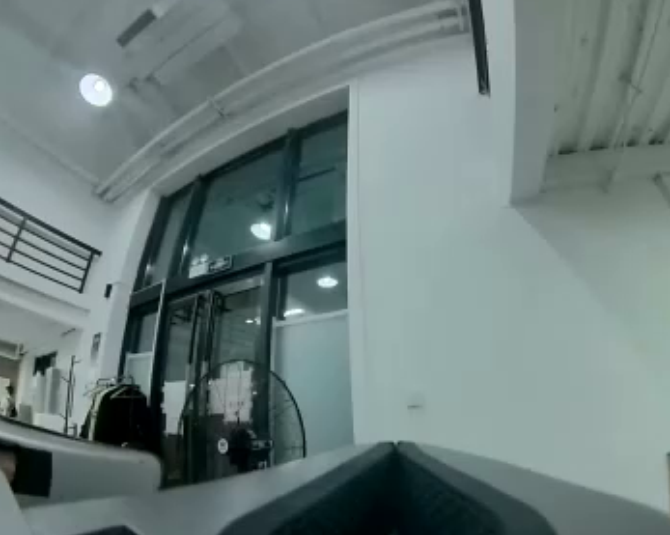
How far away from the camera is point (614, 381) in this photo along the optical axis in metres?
0.965

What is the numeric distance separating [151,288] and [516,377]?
4402 millimetres

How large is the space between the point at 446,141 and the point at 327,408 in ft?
7.497

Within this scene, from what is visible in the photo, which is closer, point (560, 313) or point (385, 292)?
point (560, 313)

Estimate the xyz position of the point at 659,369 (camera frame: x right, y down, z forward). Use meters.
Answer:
(1.634, 0.493, 0.850)

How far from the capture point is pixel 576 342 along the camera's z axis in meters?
1.149

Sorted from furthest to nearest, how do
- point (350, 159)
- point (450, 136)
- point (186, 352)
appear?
point (186, 352), point (350, 159), point (450, 136)

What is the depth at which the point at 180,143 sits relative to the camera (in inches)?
170.43

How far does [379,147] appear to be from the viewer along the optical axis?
2.456 m

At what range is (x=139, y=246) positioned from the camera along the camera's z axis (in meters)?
4.517

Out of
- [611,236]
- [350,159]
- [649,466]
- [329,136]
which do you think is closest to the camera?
[649,466]

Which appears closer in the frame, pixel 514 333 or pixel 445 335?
pixel 514 333

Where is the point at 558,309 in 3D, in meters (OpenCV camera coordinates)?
(1.204, 0.211, 1.263)

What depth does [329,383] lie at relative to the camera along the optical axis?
212.9 cm

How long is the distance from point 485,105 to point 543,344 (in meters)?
2.036

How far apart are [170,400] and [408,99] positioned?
3.950 m

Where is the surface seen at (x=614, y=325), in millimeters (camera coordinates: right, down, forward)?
(1462, 277, 1069)

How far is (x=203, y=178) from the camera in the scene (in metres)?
4.600

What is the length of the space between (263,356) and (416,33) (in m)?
3.651

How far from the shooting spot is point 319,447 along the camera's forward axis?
195.0 centimetres

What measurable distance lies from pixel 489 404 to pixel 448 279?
77.4 centimetres

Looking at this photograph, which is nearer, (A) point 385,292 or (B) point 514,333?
(B) point 514,333

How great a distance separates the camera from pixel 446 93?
94.02 inches
